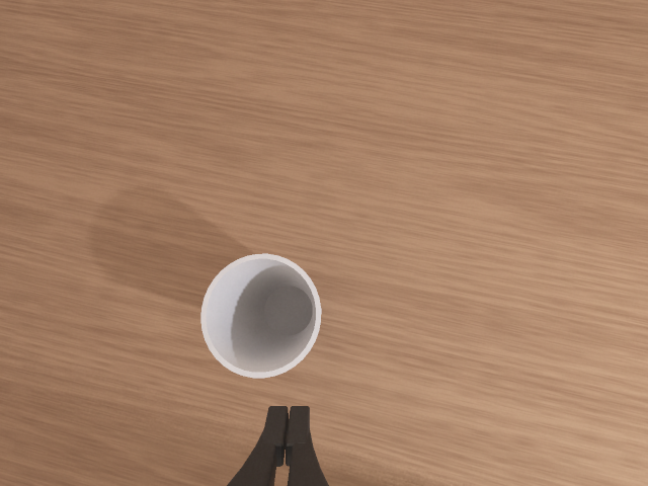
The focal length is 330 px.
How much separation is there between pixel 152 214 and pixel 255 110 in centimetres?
14.2

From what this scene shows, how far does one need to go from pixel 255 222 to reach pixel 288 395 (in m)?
0.155

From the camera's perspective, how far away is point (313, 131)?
1.061 feet

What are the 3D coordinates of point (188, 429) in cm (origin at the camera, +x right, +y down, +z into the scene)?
(-11.4, 15.7, 27.9)

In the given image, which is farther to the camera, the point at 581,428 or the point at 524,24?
the point at 524,24

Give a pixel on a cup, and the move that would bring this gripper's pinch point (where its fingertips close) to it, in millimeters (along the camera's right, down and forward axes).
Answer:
(260, 316), offset (-41, 0, 160)

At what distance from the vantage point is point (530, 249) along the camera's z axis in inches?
11.53

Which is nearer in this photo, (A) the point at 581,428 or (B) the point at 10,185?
(A) the point at 581,428

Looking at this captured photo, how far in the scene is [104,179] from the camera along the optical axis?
0.325 m

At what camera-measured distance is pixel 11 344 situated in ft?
0.983

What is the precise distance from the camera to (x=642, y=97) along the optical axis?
313 mm

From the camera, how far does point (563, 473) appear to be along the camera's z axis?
0.260 meters

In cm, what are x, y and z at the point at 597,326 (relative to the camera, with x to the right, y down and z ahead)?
(23.0, 7.0, 27.8)

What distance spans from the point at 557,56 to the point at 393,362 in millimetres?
335

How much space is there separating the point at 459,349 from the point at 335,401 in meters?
0.113

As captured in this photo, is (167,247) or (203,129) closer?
(167,247)

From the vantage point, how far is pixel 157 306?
0.300 meters

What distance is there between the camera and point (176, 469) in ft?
0.899
